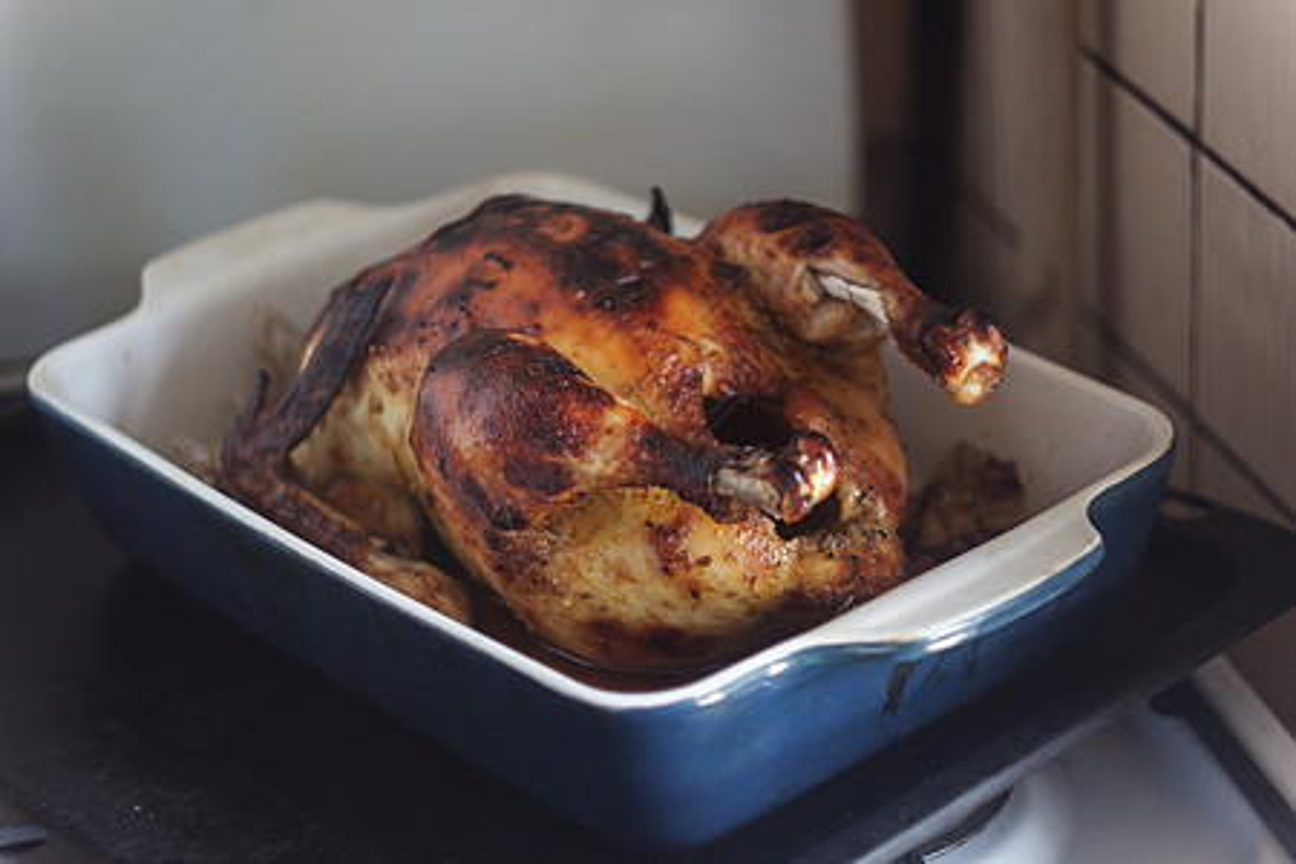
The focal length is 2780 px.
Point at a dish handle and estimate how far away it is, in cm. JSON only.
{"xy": [974, 588], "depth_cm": 83.1}
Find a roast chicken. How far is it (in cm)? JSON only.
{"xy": [612, 424], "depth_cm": 84.1}
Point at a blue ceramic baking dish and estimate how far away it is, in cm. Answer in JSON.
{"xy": [514, 692], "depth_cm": 81.7}
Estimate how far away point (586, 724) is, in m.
0.80
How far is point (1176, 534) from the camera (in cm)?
96.4
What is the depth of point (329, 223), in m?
1.12
